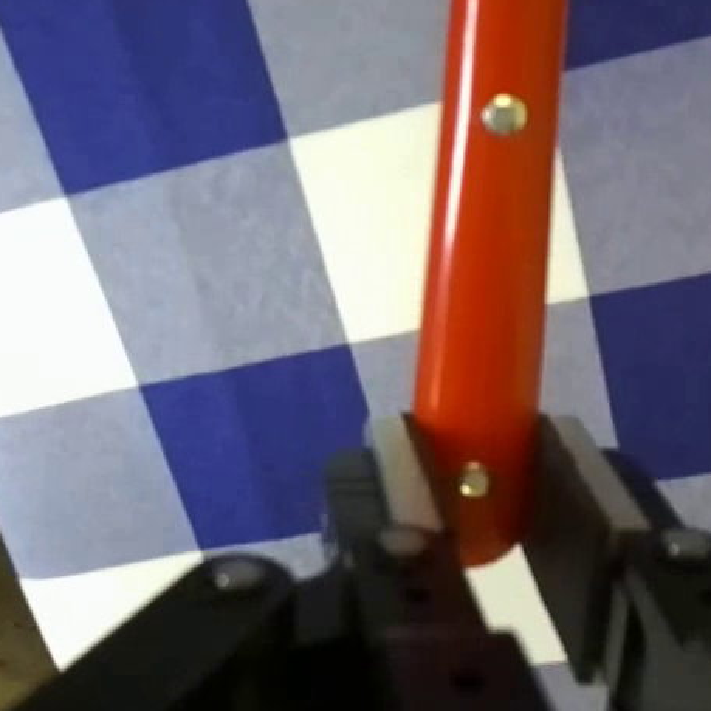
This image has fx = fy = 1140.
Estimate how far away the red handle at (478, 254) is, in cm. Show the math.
Physical size ≈ 1.6 cm
Edges: (429, 251), (546, 260)
Size in pixels = √((546 - 429)² + (260 - 251)²) = 117 px
Distance = focal length × physical size / size in pixels = 1140 × 1.6 / 117 = 15.6 cm
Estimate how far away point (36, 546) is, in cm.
25.4
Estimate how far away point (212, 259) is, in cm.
21.7
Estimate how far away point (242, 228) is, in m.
0.213
